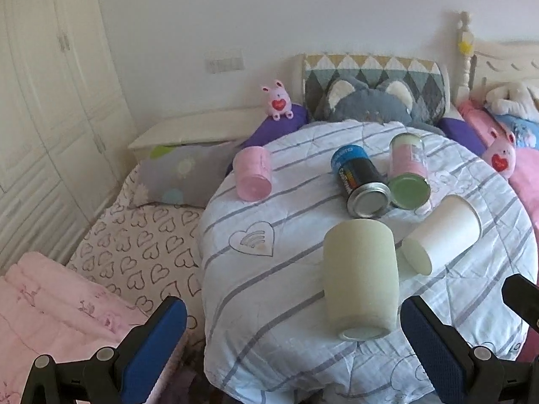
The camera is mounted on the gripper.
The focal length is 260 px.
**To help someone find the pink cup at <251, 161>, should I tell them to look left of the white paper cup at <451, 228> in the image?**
Yes

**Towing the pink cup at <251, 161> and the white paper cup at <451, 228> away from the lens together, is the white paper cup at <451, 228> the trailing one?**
Yes

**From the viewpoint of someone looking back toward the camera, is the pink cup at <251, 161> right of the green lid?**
Yes

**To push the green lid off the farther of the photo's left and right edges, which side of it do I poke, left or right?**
Right

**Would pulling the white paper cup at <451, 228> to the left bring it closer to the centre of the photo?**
Yes

